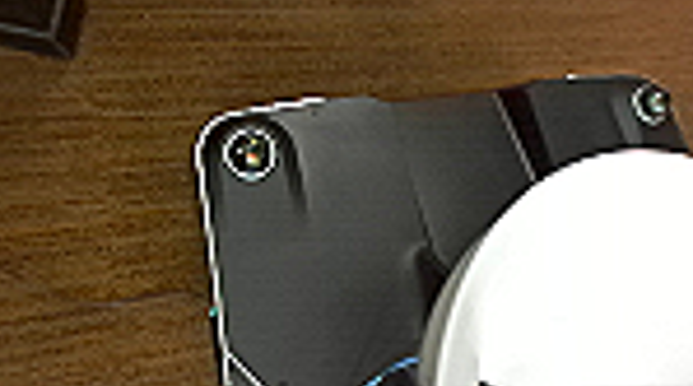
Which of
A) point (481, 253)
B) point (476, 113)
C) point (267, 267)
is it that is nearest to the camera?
point (481, 253)

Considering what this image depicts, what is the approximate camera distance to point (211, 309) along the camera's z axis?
1.428 feet

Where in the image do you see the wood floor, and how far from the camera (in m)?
(90, 220), 0.595 m

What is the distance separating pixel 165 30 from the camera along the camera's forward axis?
64.0cm

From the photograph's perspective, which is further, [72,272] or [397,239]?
[72,272]

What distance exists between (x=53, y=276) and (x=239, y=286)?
0.400 meters

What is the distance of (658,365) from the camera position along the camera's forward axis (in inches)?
5.42

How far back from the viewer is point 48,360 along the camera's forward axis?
0.609 meters

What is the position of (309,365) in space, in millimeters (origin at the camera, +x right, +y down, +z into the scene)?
(-36, 166, 403)

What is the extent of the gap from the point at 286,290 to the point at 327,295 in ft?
0.139

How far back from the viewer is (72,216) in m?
0.626

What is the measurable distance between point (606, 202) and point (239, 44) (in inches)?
23.24

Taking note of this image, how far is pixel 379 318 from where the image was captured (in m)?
0.426

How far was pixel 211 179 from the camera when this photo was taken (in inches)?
17.39

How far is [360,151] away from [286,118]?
92 mm

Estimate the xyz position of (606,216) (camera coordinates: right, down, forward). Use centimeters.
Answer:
(8.8, 0.8, 14.1)

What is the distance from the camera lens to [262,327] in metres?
0.408

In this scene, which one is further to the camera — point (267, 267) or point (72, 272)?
point (72, 272)

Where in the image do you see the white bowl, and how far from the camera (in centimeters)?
(616,290), 14.0 centimeters
